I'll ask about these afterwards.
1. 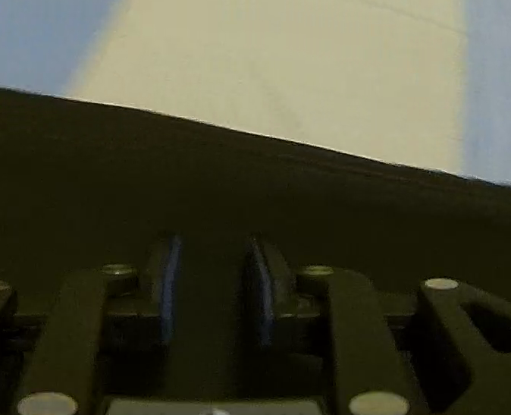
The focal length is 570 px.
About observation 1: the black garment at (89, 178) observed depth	17.9 cm
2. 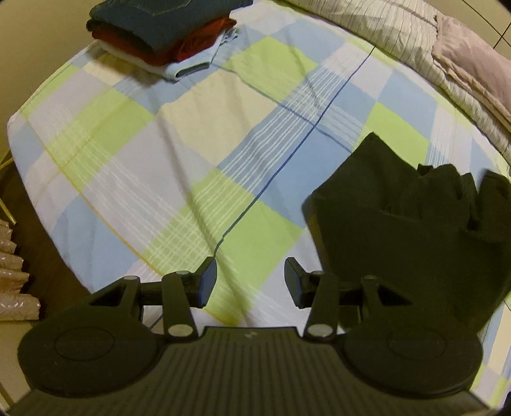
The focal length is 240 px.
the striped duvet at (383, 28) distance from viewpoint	42.5 cm
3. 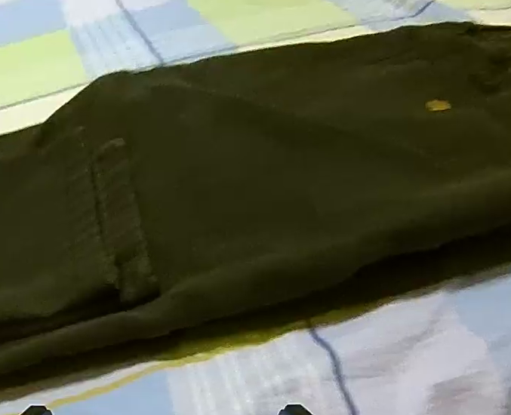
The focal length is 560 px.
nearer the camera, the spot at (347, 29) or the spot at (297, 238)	the spot at (297, 238)
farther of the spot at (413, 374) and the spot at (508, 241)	the spot at (508, 241)
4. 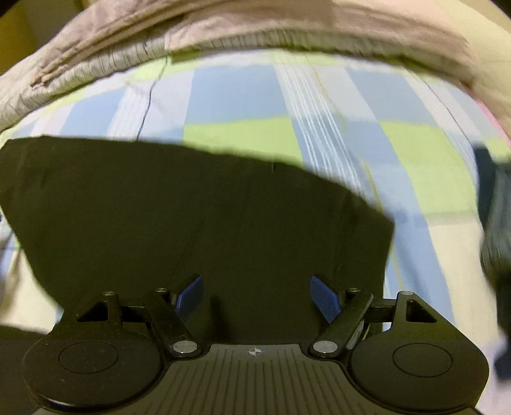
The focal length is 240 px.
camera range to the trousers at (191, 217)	23.6 cm
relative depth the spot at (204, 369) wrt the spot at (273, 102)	-27.8 cm
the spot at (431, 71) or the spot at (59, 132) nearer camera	the spot at (59, 132)
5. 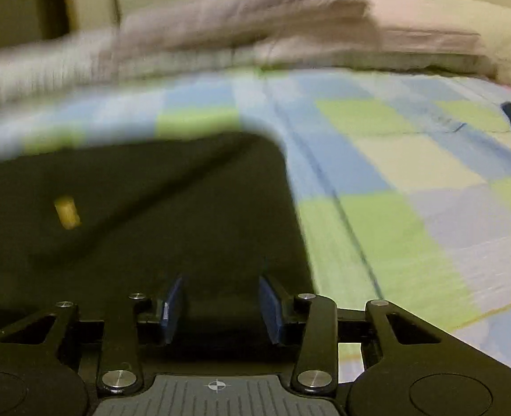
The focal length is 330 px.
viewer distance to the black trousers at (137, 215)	21.4 cm
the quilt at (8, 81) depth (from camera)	69.4 cm
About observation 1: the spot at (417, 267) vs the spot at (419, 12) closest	the spot at (417, 267)
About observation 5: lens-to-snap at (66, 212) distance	20.7 cm
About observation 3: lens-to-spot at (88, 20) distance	63.2 cm
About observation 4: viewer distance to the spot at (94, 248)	21.9 cm
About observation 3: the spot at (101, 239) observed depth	28.7 cm
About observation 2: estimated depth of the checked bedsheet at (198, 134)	34.2 cm
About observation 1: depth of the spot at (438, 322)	8.9 cm
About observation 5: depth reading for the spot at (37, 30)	221.6 cm
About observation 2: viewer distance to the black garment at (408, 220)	29.4 cm
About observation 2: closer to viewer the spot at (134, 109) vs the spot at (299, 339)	the spot at (299, 339)
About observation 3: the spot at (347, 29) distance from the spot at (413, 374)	42.1 cm
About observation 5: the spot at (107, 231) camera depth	19.9 cm
